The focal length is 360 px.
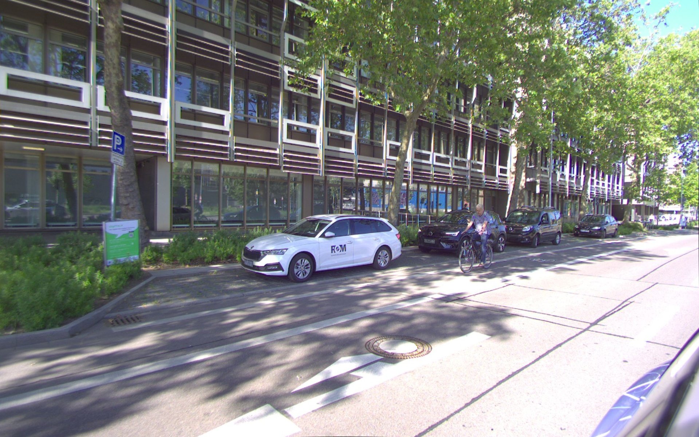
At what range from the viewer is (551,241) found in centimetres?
1912

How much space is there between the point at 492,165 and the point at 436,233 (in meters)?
23.8

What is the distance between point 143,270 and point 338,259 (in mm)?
4547

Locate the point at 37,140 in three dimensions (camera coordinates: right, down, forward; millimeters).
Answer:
(-10514, -2417, 12367)

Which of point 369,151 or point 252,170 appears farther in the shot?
point 369,151

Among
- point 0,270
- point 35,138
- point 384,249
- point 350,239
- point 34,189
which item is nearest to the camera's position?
point 0,270

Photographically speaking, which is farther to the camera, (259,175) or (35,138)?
(259,175)

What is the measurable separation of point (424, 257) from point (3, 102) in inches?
549

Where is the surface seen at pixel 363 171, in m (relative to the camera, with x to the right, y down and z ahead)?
(1.09, -2.43, 21.22)

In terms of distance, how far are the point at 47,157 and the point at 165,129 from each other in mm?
5641

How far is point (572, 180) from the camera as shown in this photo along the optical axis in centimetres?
4024

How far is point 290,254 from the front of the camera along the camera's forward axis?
7969 millimetres

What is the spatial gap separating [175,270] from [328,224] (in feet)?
12.2

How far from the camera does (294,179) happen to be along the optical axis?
19.4 metres

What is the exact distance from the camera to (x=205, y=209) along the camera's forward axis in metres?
24.3

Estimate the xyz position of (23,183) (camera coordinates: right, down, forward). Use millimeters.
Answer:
(-15359, -1398, 17244)

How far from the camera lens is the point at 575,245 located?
56.4ft

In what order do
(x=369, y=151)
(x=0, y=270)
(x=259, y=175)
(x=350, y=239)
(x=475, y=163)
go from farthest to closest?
1. (x=475, y=163)
2. (x=369, y=151)
3. (x=259, y=175)
4. (x=350, y=239)
5. (x=0, y=270)

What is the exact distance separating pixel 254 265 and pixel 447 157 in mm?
23501

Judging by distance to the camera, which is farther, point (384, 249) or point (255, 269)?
point (384, 249)

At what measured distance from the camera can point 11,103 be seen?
36.6ft

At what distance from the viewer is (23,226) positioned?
47.9 feet

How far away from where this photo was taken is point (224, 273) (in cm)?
879
